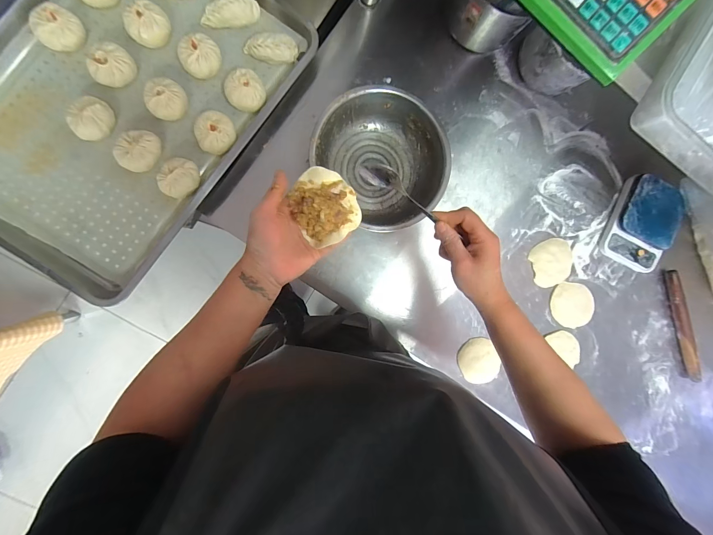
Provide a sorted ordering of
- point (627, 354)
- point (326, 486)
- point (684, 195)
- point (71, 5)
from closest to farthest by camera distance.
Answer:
point (326, 486), point (71, 5), point (684, 195), point (627, 354)

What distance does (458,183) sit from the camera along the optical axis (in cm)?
65.6

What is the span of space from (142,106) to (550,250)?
32.17 inches

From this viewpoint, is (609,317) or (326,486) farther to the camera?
(609,317)

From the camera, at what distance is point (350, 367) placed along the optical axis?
12.38 inches

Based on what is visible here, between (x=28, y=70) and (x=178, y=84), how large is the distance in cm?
23.7

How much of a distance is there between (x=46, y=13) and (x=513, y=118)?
81.1 cm

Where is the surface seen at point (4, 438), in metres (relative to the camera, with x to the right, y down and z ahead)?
(-1.313, 0.636, 1.225)

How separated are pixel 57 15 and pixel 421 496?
2.585ft

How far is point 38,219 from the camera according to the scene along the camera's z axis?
0.55 metres

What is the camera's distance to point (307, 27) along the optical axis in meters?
0.56

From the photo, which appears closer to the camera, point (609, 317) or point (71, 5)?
point (71, 5)

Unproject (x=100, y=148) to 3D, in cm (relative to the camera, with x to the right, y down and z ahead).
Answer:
(-43.3, -20.2, 55.7)

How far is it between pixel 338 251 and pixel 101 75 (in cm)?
47.3

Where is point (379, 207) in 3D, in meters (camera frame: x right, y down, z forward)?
(0.045, -0.115, 0.632)

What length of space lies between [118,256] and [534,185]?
800 millimetres

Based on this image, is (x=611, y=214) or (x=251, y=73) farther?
(x=611, y=214)

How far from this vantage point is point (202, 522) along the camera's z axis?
0.555 feet

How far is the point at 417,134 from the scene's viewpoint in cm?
61.0

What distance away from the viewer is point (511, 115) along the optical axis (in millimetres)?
665

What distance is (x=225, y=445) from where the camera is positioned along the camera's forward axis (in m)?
0.21

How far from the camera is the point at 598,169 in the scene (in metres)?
0.70

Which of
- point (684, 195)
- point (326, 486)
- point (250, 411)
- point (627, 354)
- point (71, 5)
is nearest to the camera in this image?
point (326, 486)
